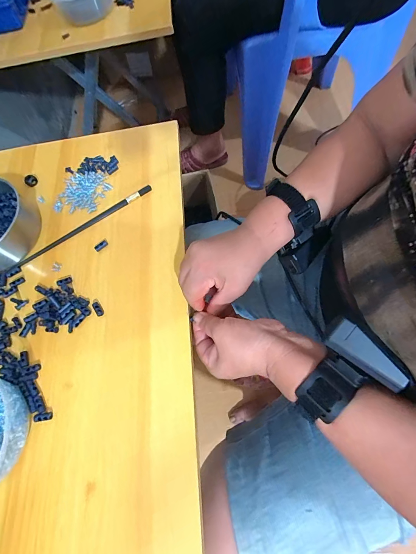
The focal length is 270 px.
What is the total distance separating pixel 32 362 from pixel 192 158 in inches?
33.52

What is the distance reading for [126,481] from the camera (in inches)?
10.92

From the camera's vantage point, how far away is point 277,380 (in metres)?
0.252

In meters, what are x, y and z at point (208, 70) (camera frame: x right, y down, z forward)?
(0.002, -0.550, 0.725)

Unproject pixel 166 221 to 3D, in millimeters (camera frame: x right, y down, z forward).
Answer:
(-58, -78, 383)

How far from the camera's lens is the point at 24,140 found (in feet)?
2.681

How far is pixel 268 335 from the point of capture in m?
0.261

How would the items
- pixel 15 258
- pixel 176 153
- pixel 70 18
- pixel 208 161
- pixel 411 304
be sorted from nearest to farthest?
pixel 411 304, pixel 15 258, pixel 176 153, pixel 70 18, pixel 208 161

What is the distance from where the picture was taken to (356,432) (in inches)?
8.34

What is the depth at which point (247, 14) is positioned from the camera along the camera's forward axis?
63.3cm

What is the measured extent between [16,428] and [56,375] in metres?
0.059

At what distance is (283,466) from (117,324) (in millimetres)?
248

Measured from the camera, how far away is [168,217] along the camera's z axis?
0.385 metres

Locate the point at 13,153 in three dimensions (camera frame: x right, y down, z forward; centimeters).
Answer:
(-32.6, -20.8, 45.8)

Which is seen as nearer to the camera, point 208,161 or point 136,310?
point 136,310

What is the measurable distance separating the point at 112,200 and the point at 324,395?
0.363 meters

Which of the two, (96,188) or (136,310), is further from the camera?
(96,188)

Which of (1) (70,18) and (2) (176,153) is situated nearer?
(2) (176,153)

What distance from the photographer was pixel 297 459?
0.296 m

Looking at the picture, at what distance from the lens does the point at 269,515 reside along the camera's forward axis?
27.0cm

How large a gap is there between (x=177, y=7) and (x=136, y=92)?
55.5 cm

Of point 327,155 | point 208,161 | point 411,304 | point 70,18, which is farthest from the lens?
point 208,161

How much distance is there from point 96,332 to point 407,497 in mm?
327
